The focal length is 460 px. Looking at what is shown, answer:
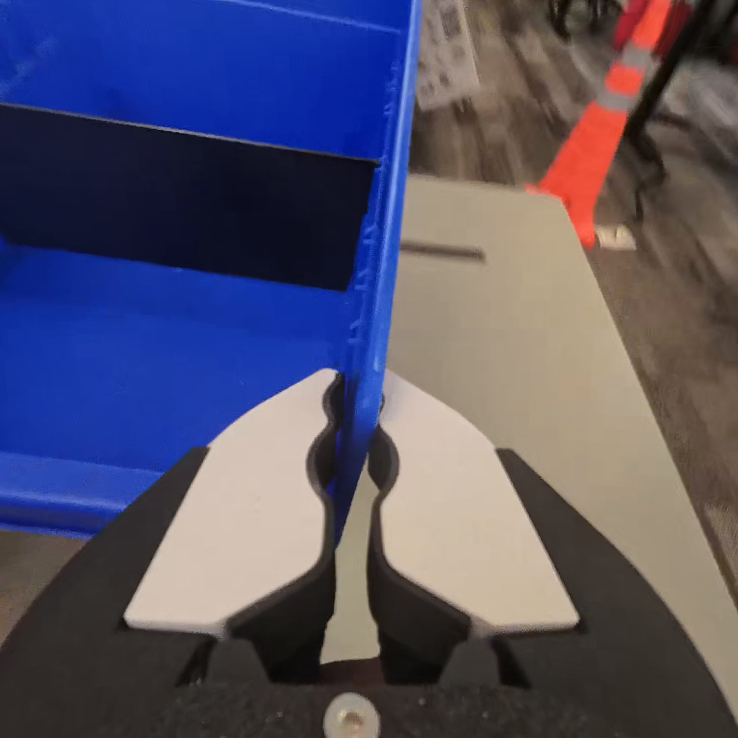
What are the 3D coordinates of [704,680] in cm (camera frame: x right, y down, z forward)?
(4.2, 3.9, 5.5)

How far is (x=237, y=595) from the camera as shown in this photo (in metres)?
0.063

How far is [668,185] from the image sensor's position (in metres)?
2.290

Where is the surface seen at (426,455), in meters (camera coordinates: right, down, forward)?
(0.011, 0.018, 0.092)

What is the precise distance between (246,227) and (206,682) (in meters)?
0.203

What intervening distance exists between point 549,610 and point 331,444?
0.055m

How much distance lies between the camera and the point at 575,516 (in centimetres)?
7.9

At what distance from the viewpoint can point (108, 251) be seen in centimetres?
24.0

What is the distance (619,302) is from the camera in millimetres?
1655

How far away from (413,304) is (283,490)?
0.424 m

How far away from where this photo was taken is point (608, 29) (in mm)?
3949

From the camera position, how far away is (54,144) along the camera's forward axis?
0.196 metres

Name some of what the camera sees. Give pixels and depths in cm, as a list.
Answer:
- grey table (520, 393): 43.0 cm
- orange traffic cone (597, 121): 166.7 cm

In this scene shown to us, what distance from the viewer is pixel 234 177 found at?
0.664ft
